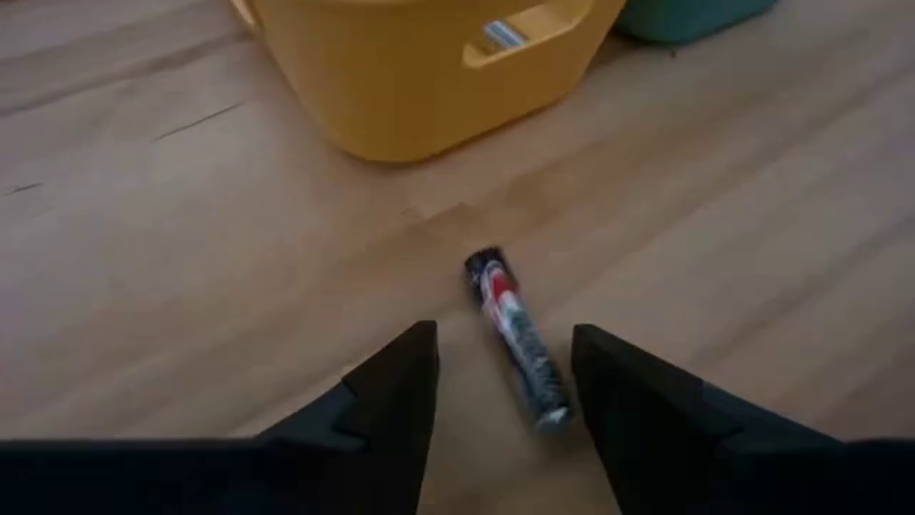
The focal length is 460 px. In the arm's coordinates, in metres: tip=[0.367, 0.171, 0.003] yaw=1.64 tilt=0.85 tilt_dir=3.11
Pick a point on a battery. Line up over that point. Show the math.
Battery: at (491, 278)
Where the gripper would land: (503, 342)
Offset right in the image ≈ -0.004 m
Offset up in the image ≈ 0.014 m
Image right, in the arm's axes = (cos(yaw), sin(yaw)) = (cos(1.64), sin(1.64)) = (-0.069, 0.998)
Image up, in the arm's axes = (-sin(yaw), cos(yaw)) = (-0.998, -0.069)
Move = offset right * image right + offset up * image up = -0.004 * (-0.069, 0.998) + 0.014 * (-0.998, -0.069) = (-0.014, -0.005) m
New position = tip + move = (0.367, 0.171) + (-0.014, -0.005) = (0.353, 0.166) m
Length of the move = sqrt((-0.014)^2 + (-0.005)^2) = 0.015 m
Lined up to begin with (within 0.02 m)? 0.015 < 0.02, so yes
